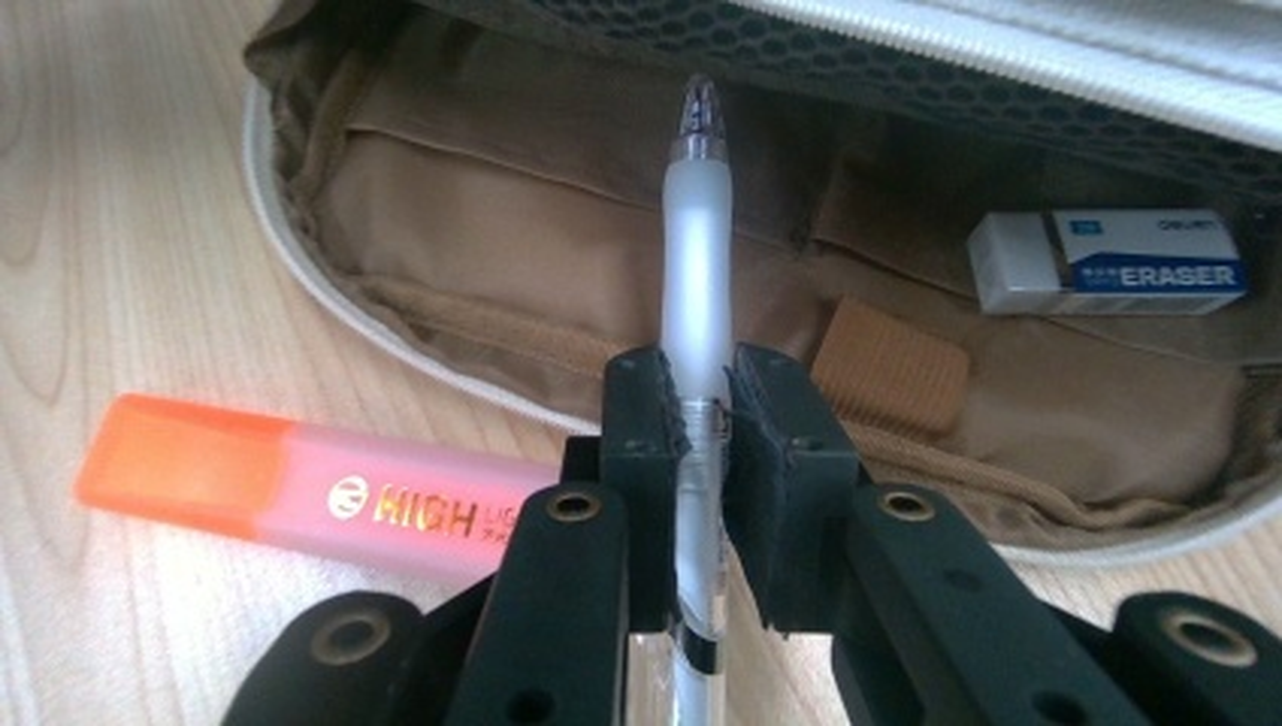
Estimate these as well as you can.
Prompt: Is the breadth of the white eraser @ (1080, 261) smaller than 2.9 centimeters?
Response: yes

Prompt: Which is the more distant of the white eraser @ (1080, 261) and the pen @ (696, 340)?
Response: the white eraser

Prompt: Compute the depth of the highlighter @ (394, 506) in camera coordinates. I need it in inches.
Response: 5 inches

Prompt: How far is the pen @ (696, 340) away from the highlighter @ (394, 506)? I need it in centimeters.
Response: 7 centimeters

